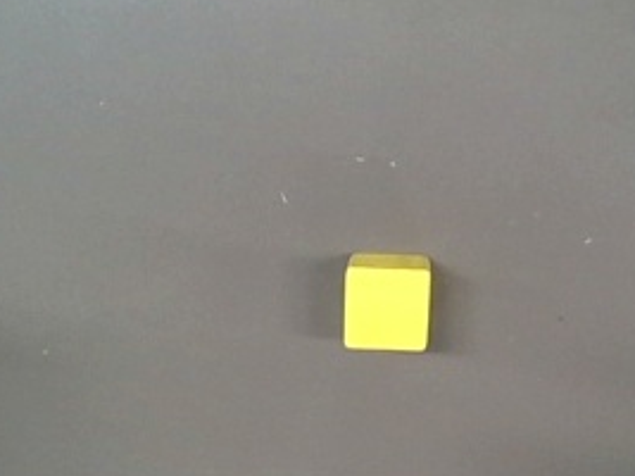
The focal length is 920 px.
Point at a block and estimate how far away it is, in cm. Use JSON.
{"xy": [391, 305], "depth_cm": 54.4}
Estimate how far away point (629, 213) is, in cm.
57.7
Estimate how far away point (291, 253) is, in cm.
59.4
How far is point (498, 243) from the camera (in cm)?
58.5
